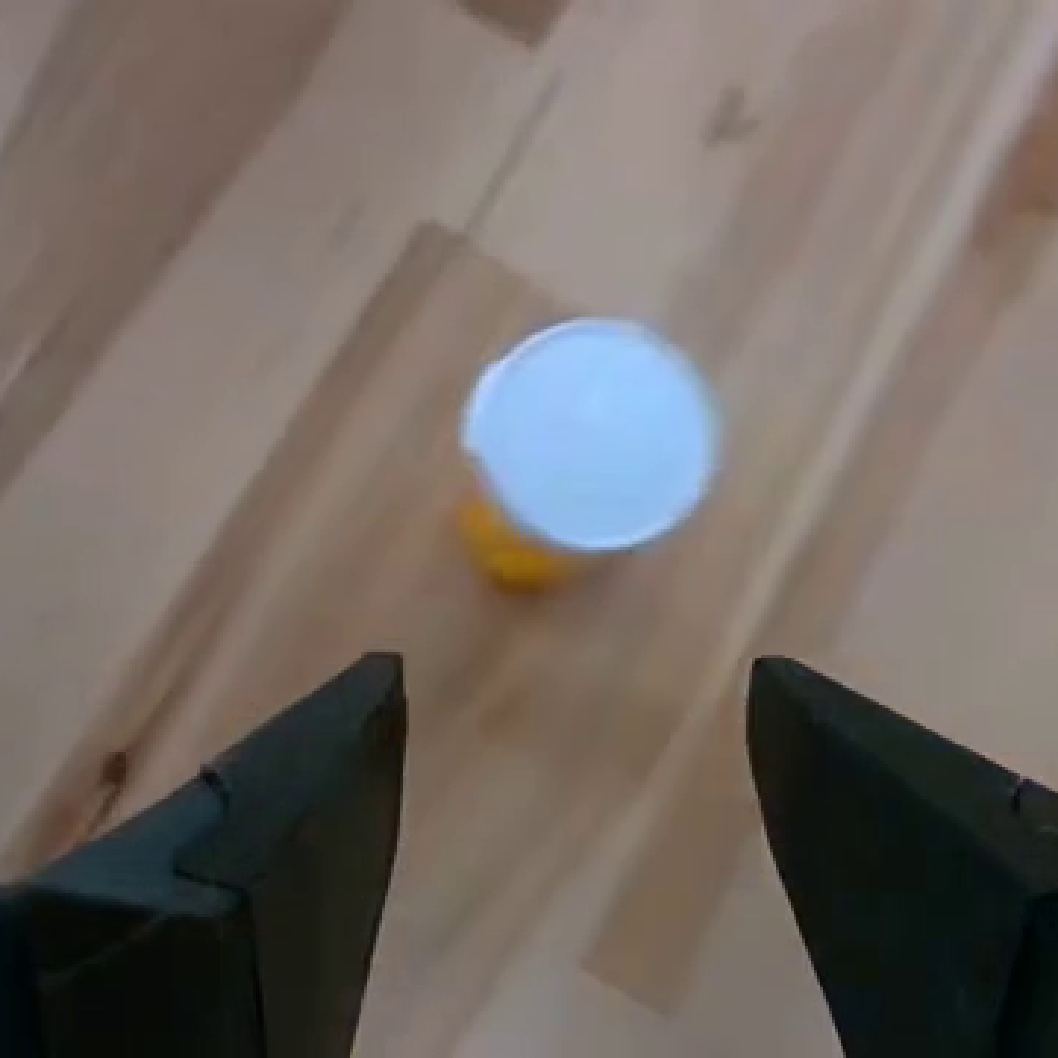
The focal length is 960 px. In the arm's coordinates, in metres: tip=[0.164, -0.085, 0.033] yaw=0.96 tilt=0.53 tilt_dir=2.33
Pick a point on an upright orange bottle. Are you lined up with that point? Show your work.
Upright orange bottle: pixel (577, 454)
Spot straight below the gripper: (528, 702)
Offset right in the image ≈ -0.001 m
Offset up in the image ≈ 0.028 m
Image right, in the arm's axes = (cos(yaw), sin(yaw)) = (cos(0.96), sin(0.96)) = (0.574, 0.819)
Image up, in the arm's axes = (-sin(yaw), cos(yaw)) = (-0.819, 0.574)
Move = offset right * image right + offset up * image up = -0.001 * (0.574, 0.819) + 0.028 * (-0.819, 0.574) = (-0.024, 0.015) m
New position = tip + move = (0.164, -0.085) + (-0.024, 0.015) = (0.140, -0.070) m
Length of the move = sqrt((-0.024)^2 + 0.015^2) = 0.028 m
Lined up (within 0.02 m)? 0.028 >= 0.02, so no
